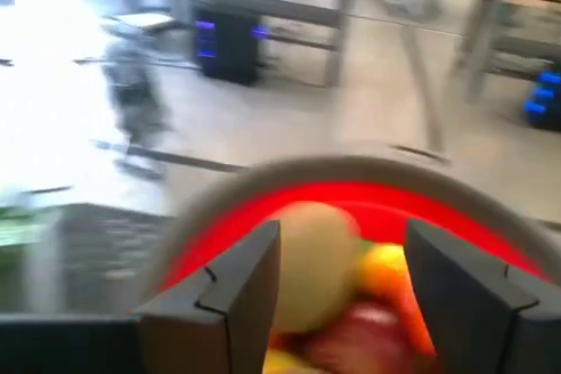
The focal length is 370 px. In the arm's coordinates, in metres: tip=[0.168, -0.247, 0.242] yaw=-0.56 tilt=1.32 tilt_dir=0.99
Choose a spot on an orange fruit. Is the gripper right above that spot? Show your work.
Orange fruit: at (383, 266)
Going straight down, the gripper lands at: (326, 350)
Error right in the image ~ 0.026 m
Error up in the image ~ 0.035 m
Image right, in the arm's axes = (cos(yaw), sin(yaw)) = (cos(-0.56), sin(-0.56)) = (0.847, -0.531)
Image up, in the arm's axes = (-sin(yaw), cos(yaw)) = (0.531, 0.847)
Move = error right * image right + error up * image up = 0.026 * (0.847, -0.531) + 0.035 * (0.531, 0.847) = (0.041, 0.016) m
New position = tip + move = (0.168, -0.247) + (0.041, 0.016) = (0.209, -0.231) m
Length of the move = sqrt(0.041**2 + 0.016**2) = 0.044 m
Lined up (within 0.02 m)? 0.044 >= 0.02, so no
